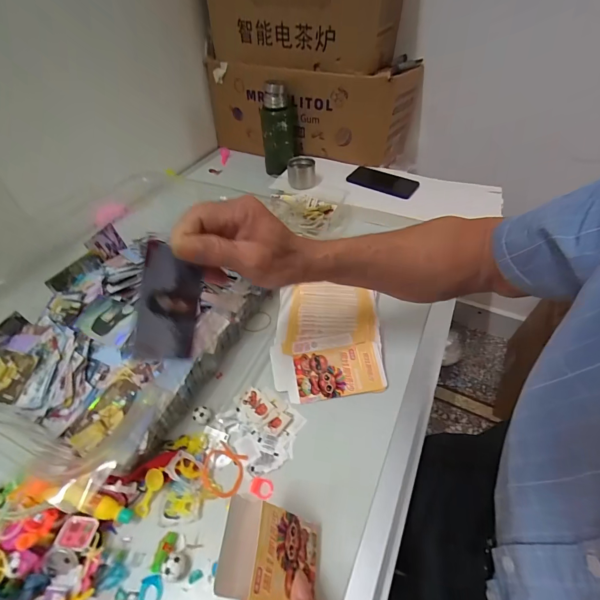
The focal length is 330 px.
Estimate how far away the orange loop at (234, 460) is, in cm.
37.1
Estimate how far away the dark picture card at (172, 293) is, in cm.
25.1
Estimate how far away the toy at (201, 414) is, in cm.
40.9
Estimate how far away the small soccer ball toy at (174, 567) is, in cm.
31.2
